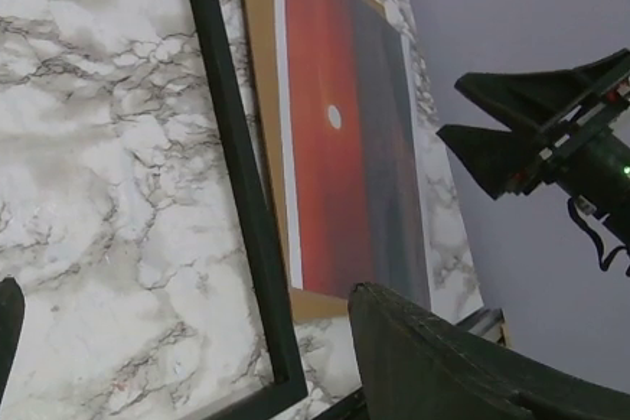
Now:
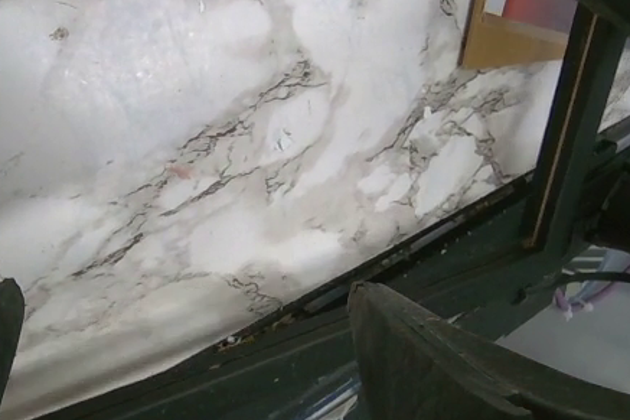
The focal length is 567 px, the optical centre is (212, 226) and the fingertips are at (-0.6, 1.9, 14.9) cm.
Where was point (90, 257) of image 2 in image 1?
out of view
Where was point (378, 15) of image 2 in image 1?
[217, 297]
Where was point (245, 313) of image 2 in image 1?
out of view
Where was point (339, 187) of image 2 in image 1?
[218, 401]
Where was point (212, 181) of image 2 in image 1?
[138, 393]
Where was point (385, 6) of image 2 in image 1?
[220, 292]
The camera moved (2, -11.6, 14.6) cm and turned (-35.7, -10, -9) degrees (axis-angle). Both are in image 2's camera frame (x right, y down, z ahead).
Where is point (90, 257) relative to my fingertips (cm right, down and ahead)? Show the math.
In image 1: out of view, so can't triangulate
Depth by eye: about 20.8 cm
Right of the camera = (x - centre x) * depth / focal length = (90 - 212) * 20.8 / 567 = -4.5 cm
Down from the camera = (y - centre y) * depth / focal length = (257 - 226) * 20.8 / 567 = 1.1 cm
From the fingertips = (right, down, depth) - fingertips = (-4.5, 1.1, 20.8) - (-0.6, 1.9, 14.9) = (-3.9, -0.8, 5.9) cm
Is that point where the fingertips would close? no
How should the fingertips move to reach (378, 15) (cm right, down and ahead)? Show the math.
In image 1: (217, 297)
Lens distortion: small
Corrected for the turn = (217, 297) rotated by (35.7, 10, 9) degrees = (346, -75)
Disparity in y = -75 - 15 = -90 px
Pixels from centre = -75 - 226 = -301 px
Depth = (focal length * move down - pixels from centre * move ahead) / disparity = (567 * (-11.6) - (-301) * 14.6) / (-90) = (-6577.2 - (-4394.6)) / (-90) = -2182.6 / (-90) = 24.3 cm
Right of the camera = (x - centre x) * depth / focal length = (378 - 212) * 24.3 / 567 = 7.1 cm
Down from the camera = (y - centre y) * depth / focal length = (15 - 226) * 24.3 / 567 = -9.0 cm
From the fingertips = (right, down, depth) - fingertips = (7.1, -9.0, 24.3) - (-0.6, 1.9, 14.9) = (7.7, -10.9, 9.4) cm
Is that point where the fingertips would close? no
